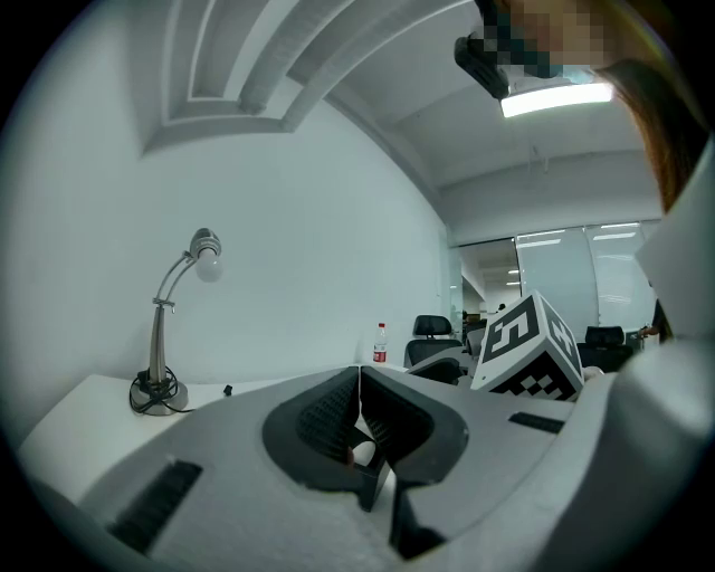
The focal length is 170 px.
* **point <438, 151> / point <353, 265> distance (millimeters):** 2435
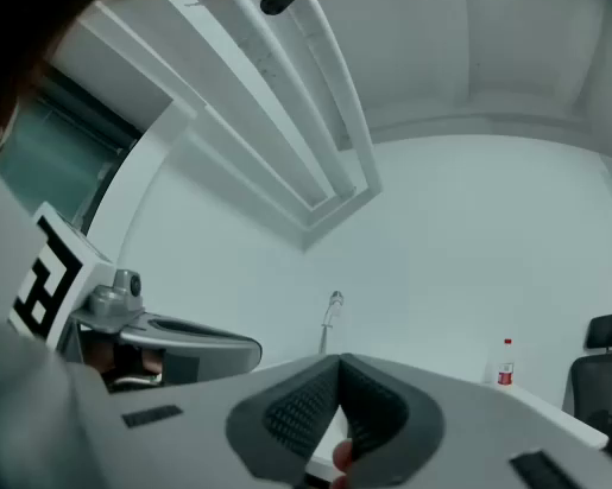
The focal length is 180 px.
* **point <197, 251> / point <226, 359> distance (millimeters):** 671
